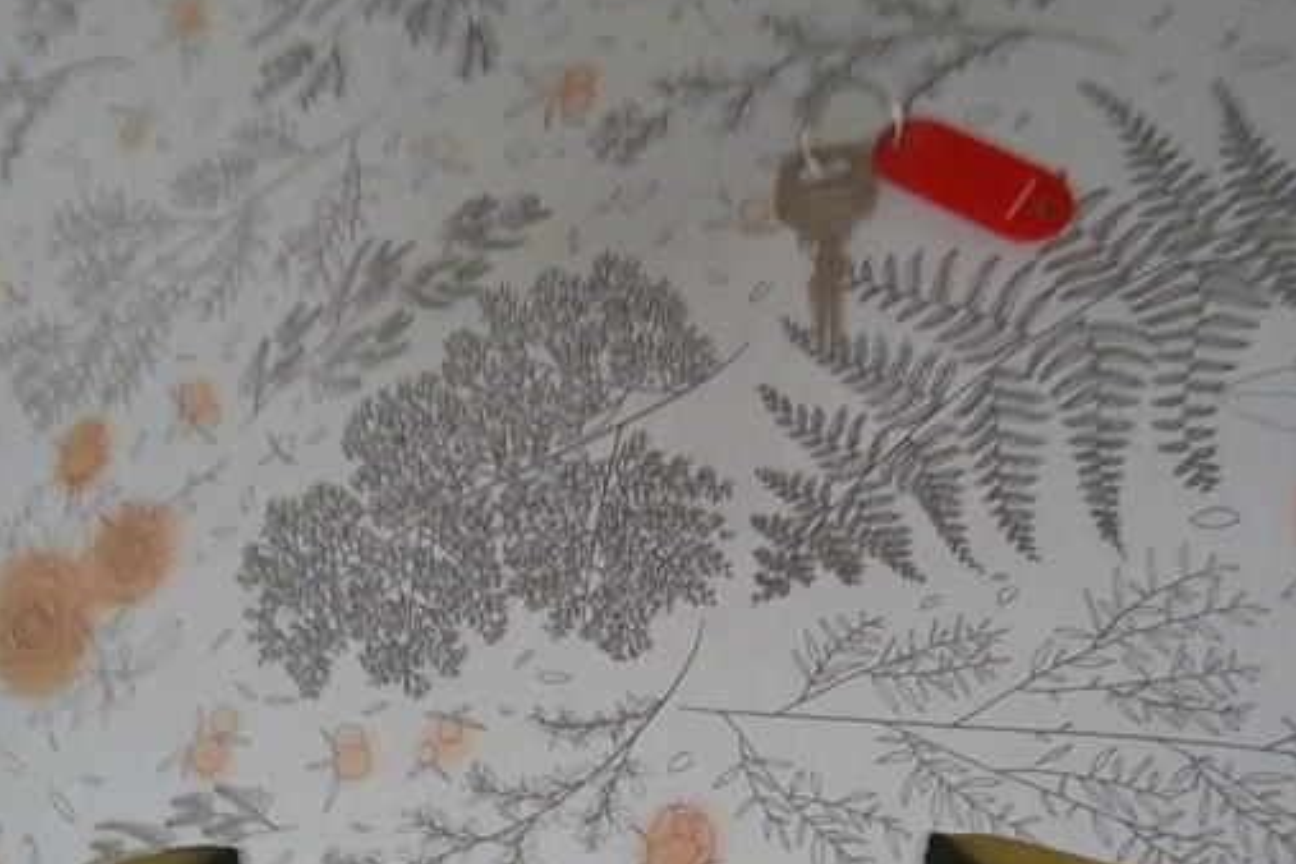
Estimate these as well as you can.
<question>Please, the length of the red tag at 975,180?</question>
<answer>0.049 meters</answer>
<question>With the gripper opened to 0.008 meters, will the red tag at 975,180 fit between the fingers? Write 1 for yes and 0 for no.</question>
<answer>0</answer>
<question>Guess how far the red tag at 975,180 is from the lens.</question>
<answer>0.240 meters</answer>
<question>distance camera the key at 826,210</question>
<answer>0.253 meters</answer>
